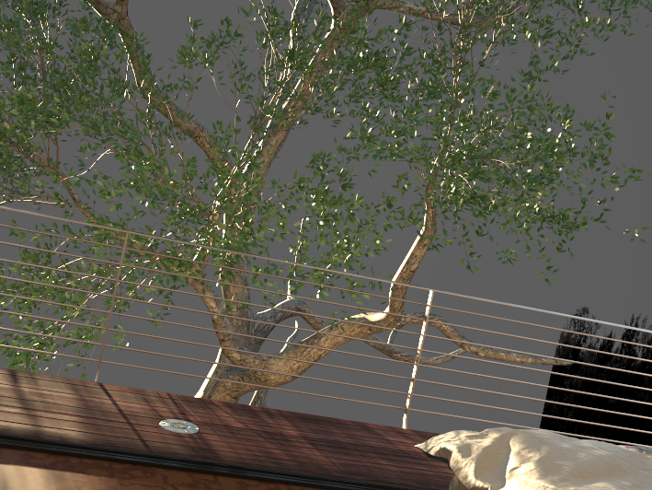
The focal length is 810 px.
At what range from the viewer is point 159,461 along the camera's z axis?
3242 millimetres

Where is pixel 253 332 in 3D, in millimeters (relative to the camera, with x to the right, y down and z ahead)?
(-1099, 1325, 12507)

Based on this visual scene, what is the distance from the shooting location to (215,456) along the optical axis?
11.3 feet

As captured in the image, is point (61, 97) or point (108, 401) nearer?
point (108, 401)

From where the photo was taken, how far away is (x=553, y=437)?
242 cm

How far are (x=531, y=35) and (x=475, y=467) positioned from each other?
228 inches

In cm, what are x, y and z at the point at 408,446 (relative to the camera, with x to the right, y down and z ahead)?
(42, 101, 416)

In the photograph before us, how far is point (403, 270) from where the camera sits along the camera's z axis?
9.78 meters

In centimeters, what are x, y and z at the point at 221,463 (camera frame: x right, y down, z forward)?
(-42, 88, 335)

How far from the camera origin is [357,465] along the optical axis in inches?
145

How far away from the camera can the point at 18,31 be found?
347 inches

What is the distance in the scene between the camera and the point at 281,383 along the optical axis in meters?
11.5

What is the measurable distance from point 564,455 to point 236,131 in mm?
6512

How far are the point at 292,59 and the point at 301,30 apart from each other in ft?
22.8

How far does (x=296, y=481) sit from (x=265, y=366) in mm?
7981

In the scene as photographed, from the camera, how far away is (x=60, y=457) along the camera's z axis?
3.12 m

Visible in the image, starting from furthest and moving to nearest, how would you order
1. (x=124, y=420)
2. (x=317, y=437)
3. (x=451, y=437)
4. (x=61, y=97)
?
(x=61, y=97) → (x=317, y=437) → (x=124, y=420) → (x=451, y=437)

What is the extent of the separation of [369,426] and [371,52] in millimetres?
4246

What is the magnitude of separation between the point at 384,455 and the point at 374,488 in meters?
0.48

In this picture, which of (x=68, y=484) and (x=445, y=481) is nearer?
(x=68, y=484)

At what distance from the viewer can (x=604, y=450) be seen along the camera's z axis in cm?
242

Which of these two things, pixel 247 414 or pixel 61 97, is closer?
pixel 247 414

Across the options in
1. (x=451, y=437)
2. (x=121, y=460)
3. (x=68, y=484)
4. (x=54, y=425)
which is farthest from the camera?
(x=54, y=425)
